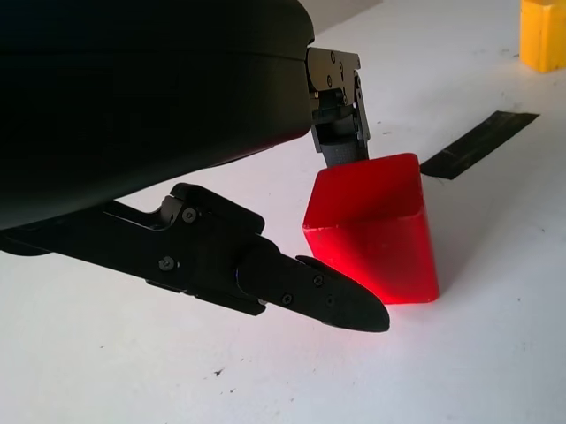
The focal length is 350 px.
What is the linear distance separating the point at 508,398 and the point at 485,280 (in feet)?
0.173

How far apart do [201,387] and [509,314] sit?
0.143 meters

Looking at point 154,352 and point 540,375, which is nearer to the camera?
point 540,375

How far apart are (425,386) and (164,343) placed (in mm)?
139

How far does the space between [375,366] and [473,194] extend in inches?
4.63

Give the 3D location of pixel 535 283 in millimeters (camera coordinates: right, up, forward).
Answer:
(111, -32, 151)

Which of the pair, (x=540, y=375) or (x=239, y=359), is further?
(x=239, y=359)

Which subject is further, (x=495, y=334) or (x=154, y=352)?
(x=154, y=352)

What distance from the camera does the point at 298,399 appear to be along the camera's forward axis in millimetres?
147

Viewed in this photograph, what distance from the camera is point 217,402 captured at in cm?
15.8

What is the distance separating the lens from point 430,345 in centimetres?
14.6

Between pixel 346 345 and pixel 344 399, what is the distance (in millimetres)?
24

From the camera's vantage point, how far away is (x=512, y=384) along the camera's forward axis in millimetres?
125

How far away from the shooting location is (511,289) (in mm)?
153

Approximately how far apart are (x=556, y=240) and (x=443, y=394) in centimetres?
9.4

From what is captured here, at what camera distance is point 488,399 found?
0.124m

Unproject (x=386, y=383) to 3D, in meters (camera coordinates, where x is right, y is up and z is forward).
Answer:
(0.043, -0.071, 0.141)

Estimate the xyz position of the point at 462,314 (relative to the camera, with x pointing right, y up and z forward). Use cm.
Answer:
(7.9, -4.6, 15.1)

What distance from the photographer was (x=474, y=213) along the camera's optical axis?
7.54 inches

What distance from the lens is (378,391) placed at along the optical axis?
0.457 ft

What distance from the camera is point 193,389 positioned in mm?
168
